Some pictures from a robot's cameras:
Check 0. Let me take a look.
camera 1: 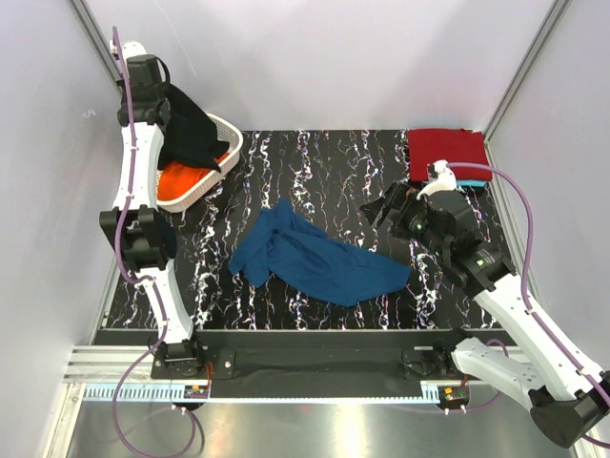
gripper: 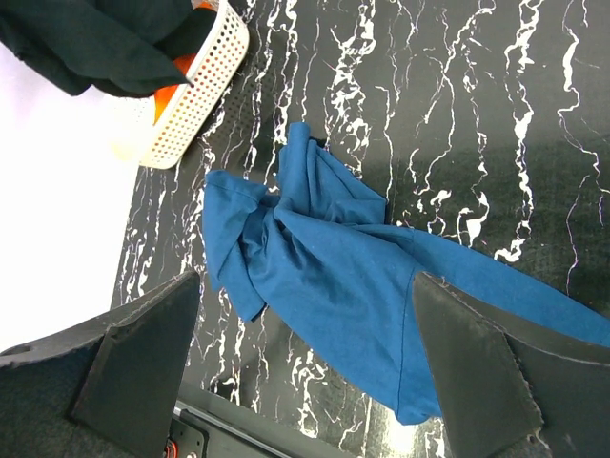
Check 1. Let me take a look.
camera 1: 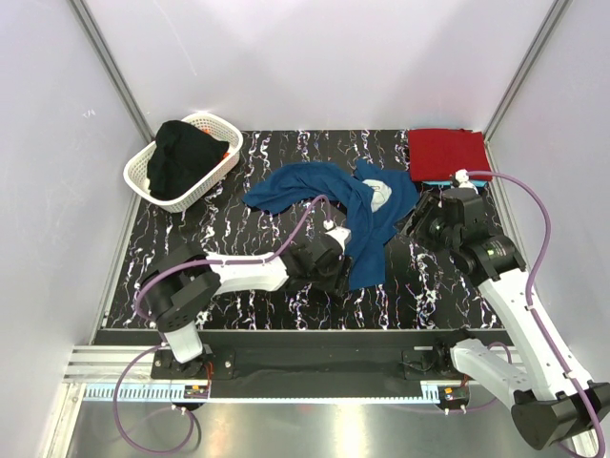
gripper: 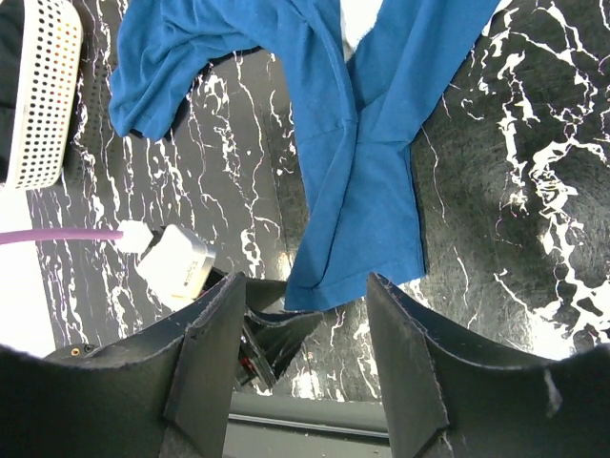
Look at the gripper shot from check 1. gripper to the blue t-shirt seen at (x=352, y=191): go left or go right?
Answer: Right
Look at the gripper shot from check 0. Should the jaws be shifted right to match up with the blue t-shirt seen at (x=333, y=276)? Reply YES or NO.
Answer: YES
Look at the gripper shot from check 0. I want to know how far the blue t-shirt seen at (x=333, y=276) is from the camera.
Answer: ~413 mm
